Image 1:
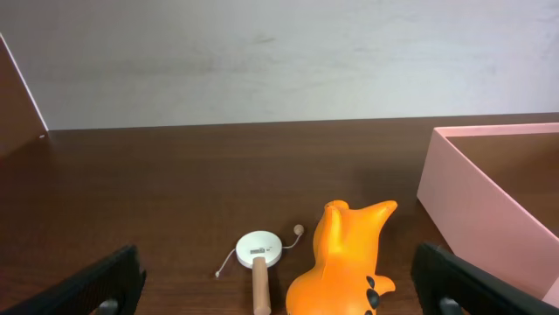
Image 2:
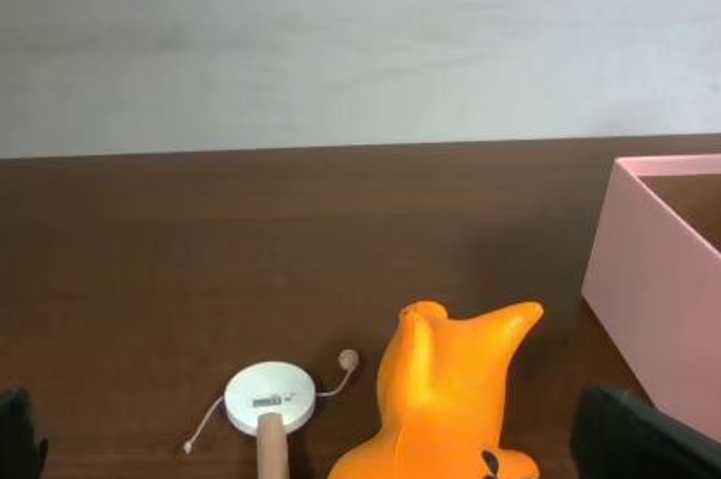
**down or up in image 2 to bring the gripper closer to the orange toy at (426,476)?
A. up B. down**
B

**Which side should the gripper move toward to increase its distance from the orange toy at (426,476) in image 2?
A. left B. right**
A

